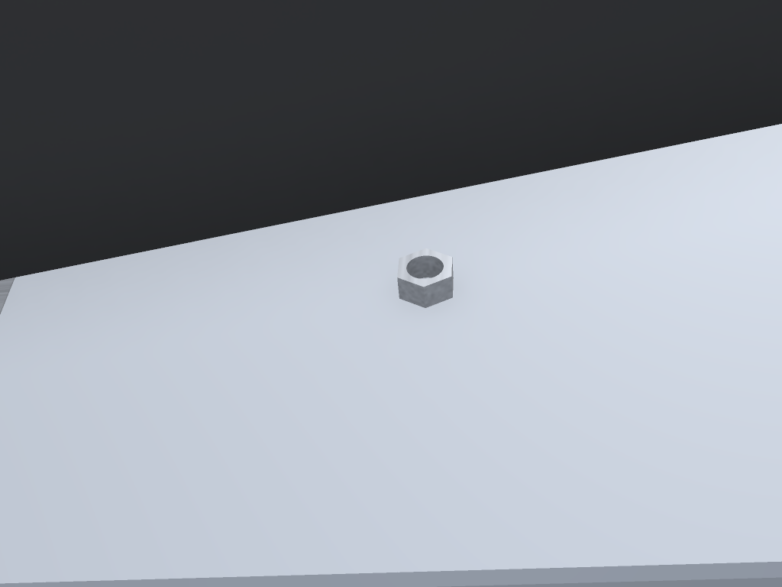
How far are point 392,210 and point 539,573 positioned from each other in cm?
12.0

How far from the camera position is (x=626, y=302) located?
0.26 m

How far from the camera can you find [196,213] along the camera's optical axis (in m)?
0.28

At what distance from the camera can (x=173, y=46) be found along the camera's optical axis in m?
0.26

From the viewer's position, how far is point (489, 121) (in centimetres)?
28.7

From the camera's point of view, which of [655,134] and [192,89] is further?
[655,134]

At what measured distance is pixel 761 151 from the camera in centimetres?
30.1

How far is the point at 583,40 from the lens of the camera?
279mm

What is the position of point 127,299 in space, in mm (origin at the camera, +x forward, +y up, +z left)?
(273, -1, 65)

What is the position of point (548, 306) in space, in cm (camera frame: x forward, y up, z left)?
(25.9, -0.3, -3.7)

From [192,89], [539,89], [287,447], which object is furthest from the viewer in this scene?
[539,89]

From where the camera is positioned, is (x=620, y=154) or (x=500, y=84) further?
(x=620, y=154)

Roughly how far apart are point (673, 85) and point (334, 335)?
116mm

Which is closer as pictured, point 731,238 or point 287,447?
point 287,447

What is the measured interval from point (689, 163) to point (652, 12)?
0.144 feet

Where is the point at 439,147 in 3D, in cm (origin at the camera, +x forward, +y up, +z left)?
(28.9, 3.8, -1.3)

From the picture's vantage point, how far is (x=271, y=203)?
28.7cm

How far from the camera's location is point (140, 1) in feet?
0.81

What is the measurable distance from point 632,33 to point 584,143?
0.106 ft

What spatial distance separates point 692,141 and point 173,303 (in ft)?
0.49

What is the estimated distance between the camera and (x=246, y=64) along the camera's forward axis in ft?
0.86

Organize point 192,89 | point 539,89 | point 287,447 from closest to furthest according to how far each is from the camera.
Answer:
point 287,447 → point 192,89 → point 539,89
